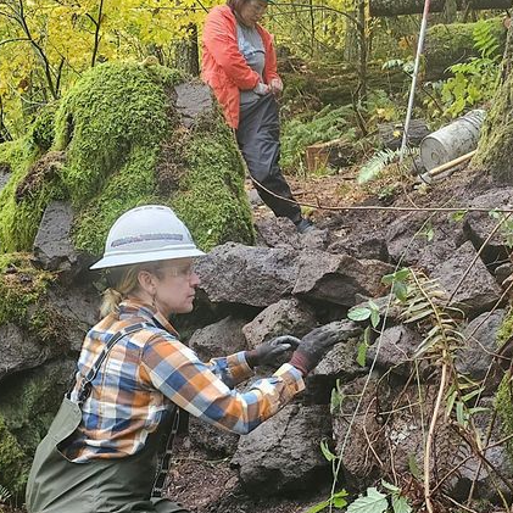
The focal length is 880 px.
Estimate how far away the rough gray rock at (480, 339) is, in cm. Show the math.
Opposite edges: (494, 309), (477, 380)
True size ≈ 33.7 cm
Apparent size = √((494 − 477)² + (380 − 309)²) = 73 px
Depth = focal length × true size / apparent size = 880 × 33.7 / 73 = 406.2 cm
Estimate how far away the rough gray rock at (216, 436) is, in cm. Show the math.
Opposite edges: (187, 429), (236, 450)
True size ≈ 31.3 cm
Apparent size = √((236 − 187)² + (450 − 429)²) = 53 px
Depth = focal length × true size / apparent size = 880 × 31.3 / 53 = 519.7 cm
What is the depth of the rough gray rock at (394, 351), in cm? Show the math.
Opposite edges: (409, 327), (377, 371)
True size ≈ 25.4 cm
Apparent size = √((409 − 377)² + (371 − 327)²) = 54 px
Depth = focal length × true size / apparent size = 880 × 25.4 / 54 = 413.9 cm
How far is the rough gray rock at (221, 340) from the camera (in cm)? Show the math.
Opposite edges: (188, 340), (247, 322)
True size ≈ 36.8 cm
Apparent size = √((247 − 188)² + (340 − 322)²) = 62 px
Depth = focal length × true size / apparent size = 880 × 36.8 / 62 = 522.3 cm
